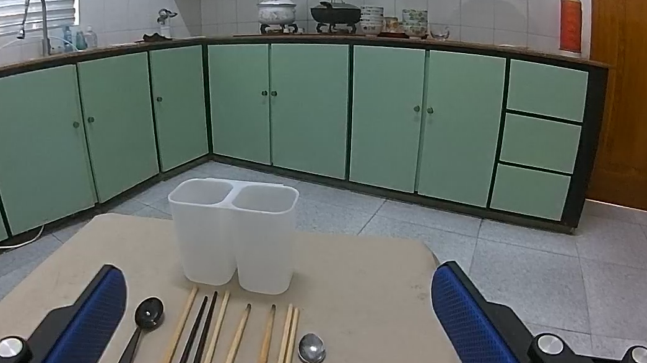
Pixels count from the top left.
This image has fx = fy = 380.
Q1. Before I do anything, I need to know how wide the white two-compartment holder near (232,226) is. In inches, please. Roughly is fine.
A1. Approximately 5 inches.

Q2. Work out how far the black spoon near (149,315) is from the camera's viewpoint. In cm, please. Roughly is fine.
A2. Approximately 39 centimetres.

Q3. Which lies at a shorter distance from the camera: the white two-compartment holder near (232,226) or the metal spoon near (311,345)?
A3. The metal spoon.

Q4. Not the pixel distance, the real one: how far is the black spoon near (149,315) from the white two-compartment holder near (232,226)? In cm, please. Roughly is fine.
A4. Approximately 14 centimetres.

